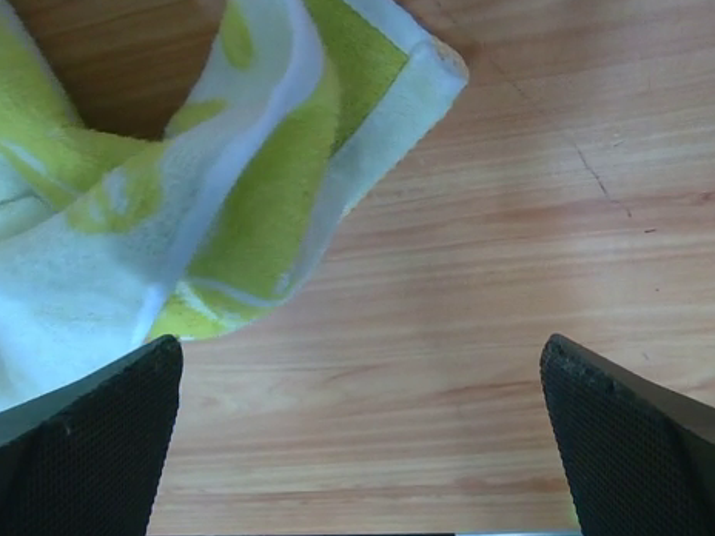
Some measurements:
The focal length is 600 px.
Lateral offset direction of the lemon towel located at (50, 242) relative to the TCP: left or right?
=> Left
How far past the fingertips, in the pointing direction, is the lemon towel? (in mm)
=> 8 mm
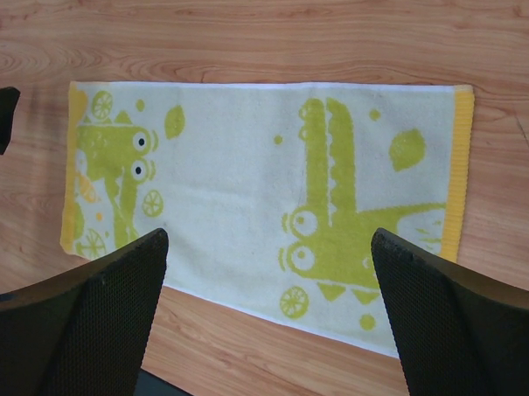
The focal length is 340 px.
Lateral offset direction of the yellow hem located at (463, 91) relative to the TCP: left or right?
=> Right
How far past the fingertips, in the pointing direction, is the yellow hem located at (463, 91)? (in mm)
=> 163 mm
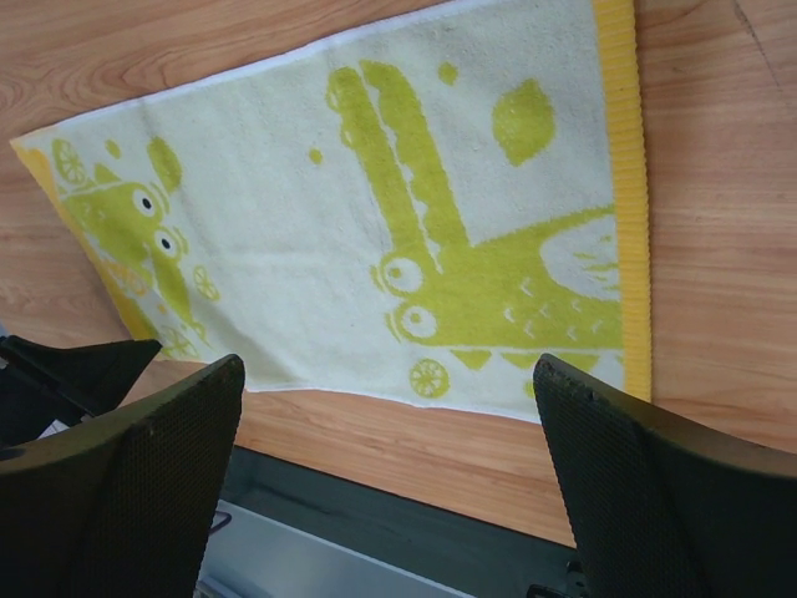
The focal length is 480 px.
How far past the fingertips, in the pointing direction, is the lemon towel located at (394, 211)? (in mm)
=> 139 mm
